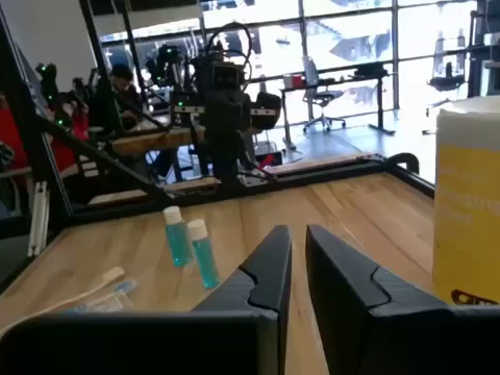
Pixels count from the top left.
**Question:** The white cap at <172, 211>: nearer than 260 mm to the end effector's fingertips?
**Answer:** No

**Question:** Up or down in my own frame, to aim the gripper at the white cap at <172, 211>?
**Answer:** Down

